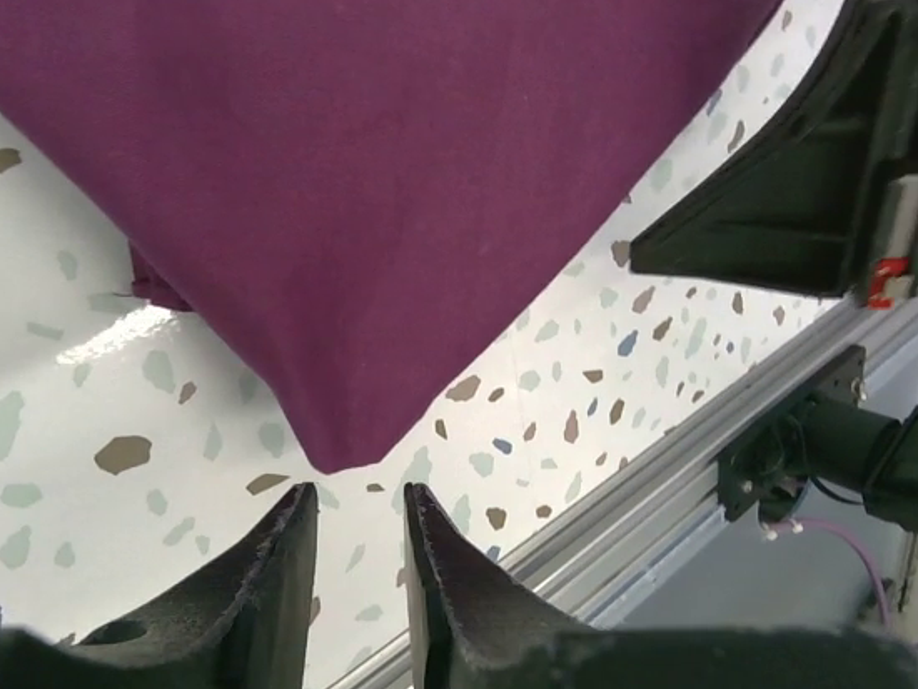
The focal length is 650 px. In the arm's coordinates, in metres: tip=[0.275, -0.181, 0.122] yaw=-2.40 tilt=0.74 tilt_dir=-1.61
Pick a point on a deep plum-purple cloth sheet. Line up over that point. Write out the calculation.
Deep plum-purple cloth sheet: pixel (351, 167)
Spot straight below the gripper: (206, 361)
Gap right in the image ~ 0.039 m
Gap up in the image ~ 0.068 m
Image right, in the arm's axes = (cos(yaw), sin(yaw)) = (cos(-2.40), sin(-2.40)) = (-0.737, -0.675)
Image up, in the arm's axes = (-sin(yaw), cos(yaw)) = (0.675, -0.737)
Move = gap right * image right + gap up * image up = 0.039 * (-0.737, -0.675) + 0.068 * (0.675, -0.737) = (0.017, -0.076) m
Target = tip + move = (0.275, -0.181) + (0.017, -0.076) = (0.292, -0.257) m
Length of the move = sqrt(0.017**2 + (-0.076)**2) = 0.078 m
Lined up before the move (within 0.02 m)? 0.078 >= 0.02, so no
